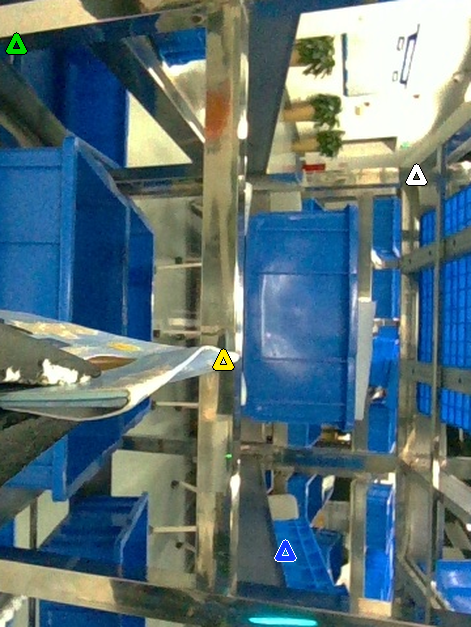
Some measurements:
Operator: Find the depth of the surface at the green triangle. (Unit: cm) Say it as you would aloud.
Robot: Sixty-two centimetres.
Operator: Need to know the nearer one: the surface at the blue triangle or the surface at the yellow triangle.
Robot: The surface at the yellow triangle.
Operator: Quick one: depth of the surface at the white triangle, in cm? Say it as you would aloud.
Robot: One hundred seventeen centimetres.
